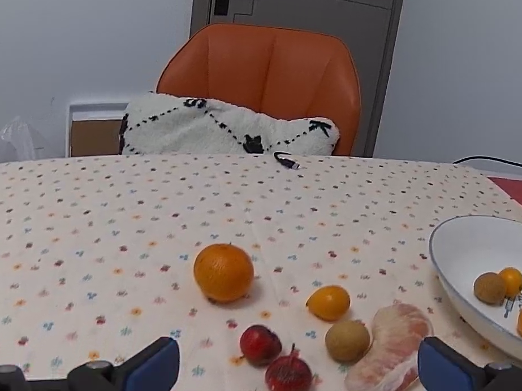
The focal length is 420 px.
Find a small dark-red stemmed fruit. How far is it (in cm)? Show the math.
Location: (259, 343)
Opposite edges: (244, 356), (273, 332)
Size in the image = sqrt((273 - 244)^2 + (356 - 332)^2) = 38 px
Actual size: about 2.2 cm
Distance = focal length * actual size / size in the image = 420 * 2.2 / 38 = 24.3 cm
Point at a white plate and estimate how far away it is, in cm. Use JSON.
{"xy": [469, 246], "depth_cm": 36.7}
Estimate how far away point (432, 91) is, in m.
1.483
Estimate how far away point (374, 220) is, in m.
0.430
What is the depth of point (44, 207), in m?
0.362
